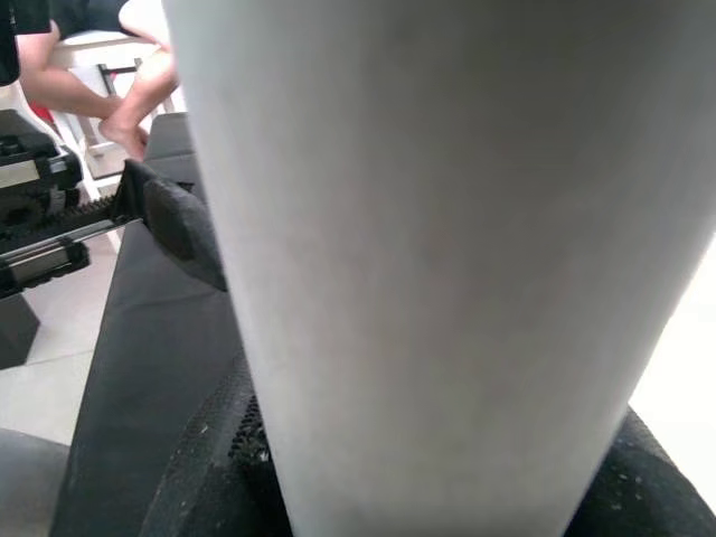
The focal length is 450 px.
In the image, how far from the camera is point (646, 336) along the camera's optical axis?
4.9 cm

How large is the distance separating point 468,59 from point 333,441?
0.142 feet

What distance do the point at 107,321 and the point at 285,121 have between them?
50.1 centimetres

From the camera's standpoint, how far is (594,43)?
3.3cm

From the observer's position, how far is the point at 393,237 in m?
0.04

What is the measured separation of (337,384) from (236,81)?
0.03 m

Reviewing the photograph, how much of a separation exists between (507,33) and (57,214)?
0.18m

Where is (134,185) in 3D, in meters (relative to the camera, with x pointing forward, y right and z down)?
(0.167, -0.082, -0.029)

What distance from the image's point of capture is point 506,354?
4.5cm

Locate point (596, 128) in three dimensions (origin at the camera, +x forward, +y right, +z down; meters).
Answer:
(0.036, 0.019, -0.011)

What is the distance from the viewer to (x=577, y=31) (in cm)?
3.3

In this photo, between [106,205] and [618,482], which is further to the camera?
[106,205]

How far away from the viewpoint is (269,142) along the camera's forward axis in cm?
4.1

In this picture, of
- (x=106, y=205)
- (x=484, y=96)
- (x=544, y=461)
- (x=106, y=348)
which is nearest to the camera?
(x=484, y=96)

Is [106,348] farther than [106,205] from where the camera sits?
Yes

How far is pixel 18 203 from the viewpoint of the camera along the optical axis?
155 millimetres

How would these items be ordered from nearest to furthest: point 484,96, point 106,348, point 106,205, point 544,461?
point 484,96
point 544,461
point 106,205
point 106,348

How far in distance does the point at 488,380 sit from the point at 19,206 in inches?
6.81

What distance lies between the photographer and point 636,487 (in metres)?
0.06

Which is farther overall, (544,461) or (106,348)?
(106,348)

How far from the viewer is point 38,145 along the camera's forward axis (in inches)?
6.02

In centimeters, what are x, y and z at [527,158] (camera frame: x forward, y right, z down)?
(3.7, 1.4, -0.9)

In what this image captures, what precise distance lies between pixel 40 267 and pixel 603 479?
0.590ft
